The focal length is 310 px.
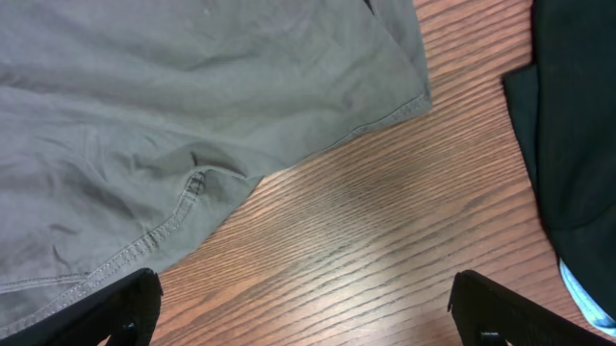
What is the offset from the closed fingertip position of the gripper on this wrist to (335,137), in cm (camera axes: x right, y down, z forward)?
(2.3, -6.0, 14.1)

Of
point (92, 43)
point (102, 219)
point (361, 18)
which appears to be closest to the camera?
point (361, 18)

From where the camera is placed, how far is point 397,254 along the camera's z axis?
0.820ft

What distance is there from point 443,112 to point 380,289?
14.9 centimetres

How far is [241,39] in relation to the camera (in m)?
0.228

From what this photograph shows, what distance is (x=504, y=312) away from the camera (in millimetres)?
71

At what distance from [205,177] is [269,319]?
138mm

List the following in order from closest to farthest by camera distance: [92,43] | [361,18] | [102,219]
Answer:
[361,18] < [92,43] < [102,219]

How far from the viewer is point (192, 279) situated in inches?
10.83

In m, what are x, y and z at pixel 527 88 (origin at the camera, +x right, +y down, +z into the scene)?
(0.149, -0.056, 0.207)

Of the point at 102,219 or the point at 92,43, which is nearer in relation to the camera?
the point at 92,43

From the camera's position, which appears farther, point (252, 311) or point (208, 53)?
point (252, 311)

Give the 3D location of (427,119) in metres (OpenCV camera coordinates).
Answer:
(0.089, -0.038, 0.226)

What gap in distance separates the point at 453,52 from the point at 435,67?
0.015m

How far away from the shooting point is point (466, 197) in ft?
0.770

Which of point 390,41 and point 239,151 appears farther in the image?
point 239,151

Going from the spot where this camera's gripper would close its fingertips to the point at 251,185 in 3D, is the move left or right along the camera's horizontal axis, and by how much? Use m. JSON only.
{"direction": "left", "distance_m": 0.043}

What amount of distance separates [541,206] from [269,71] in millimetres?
221

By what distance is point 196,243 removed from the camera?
0.267m

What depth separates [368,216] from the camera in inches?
9.68

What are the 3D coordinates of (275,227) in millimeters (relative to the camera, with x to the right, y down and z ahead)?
(-24, 46, 256)

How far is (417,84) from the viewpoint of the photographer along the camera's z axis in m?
0.221

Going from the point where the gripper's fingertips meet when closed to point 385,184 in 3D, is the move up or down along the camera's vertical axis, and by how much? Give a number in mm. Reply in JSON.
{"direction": "up", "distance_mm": 25}

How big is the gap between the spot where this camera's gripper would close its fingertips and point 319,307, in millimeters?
192

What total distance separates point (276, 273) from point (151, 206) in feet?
0.396

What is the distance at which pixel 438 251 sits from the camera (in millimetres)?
246

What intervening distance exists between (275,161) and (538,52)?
0.636ft
